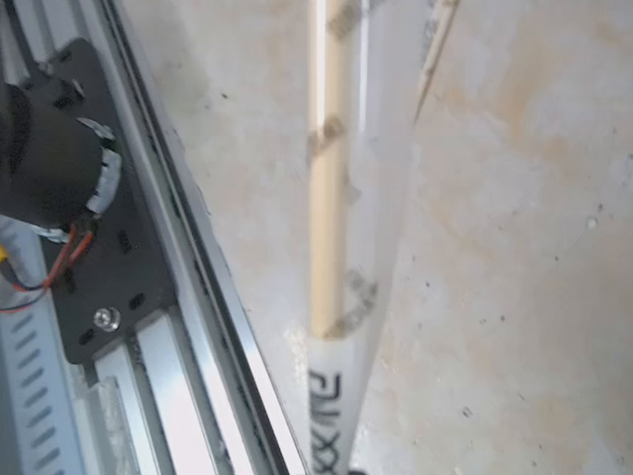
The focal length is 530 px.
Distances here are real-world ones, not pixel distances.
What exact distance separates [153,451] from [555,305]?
0.197 metres

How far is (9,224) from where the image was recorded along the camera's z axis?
0.336 m

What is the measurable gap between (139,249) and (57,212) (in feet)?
0.153

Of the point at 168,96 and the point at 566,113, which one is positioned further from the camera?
the point at 168,96

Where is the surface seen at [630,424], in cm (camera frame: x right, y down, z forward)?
(11.5, 6.3, 19.7)

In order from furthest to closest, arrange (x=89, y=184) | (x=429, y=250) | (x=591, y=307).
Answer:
(x=89, y=184)
(x=429, y=250)
(x=591, y=307)

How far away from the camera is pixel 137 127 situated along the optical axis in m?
0.314

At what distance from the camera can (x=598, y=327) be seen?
206mm

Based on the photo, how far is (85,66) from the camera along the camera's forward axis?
0.331 meters

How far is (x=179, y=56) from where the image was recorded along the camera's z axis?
1.059 feet

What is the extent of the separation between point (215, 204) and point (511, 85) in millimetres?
162

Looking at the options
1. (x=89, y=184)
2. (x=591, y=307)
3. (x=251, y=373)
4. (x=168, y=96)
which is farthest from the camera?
(x=168, y=96)

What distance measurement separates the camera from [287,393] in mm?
253

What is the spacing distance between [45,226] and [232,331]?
0.120m

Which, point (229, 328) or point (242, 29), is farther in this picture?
point (242, 29)

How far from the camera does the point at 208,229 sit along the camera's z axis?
0.289 m

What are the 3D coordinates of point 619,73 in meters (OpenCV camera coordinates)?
(0.132, -0.067, 0.220)

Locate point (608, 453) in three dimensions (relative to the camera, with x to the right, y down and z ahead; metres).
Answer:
(0.107, 0.073, 0.198)

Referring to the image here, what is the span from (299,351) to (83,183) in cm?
14.3

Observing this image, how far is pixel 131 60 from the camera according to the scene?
339 millimetres

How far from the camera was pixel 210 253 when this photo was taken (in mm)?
286

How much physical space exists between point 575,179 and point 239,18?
207 millimetres
